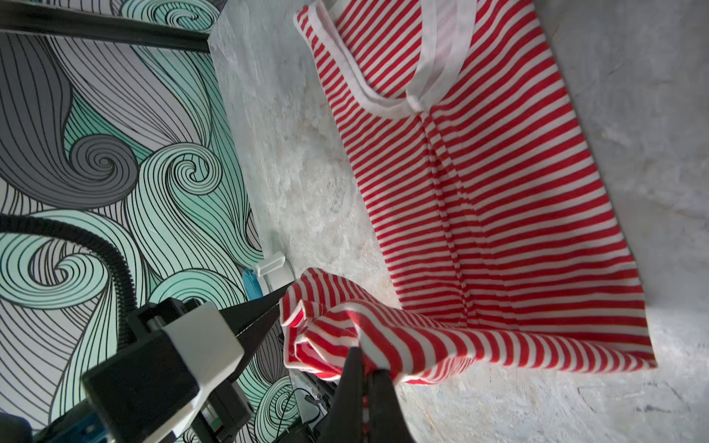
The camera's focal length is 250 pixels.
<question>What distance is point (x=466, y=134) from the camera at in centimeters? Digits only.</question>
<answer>19.7</answer>
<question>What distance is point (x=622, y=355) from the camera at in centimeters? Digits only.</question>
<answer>15.6</answer>
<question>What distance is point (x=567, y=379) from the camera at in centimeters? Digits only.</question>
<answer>19.8</answer>
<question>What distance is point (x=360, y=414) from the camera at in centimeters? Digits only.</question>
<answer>6.2</answer>
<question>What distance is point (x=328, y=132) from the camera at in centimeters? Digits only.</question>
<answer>33.1</answer>
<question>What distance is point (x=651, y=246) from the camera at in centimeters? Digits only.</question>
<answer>14.5</answer>
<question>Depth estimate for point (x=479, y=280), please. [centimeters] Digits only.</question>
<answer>22.5</answer>
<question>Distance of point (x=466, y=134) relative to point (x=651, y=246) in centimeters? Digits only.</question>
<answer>12.7</answer>
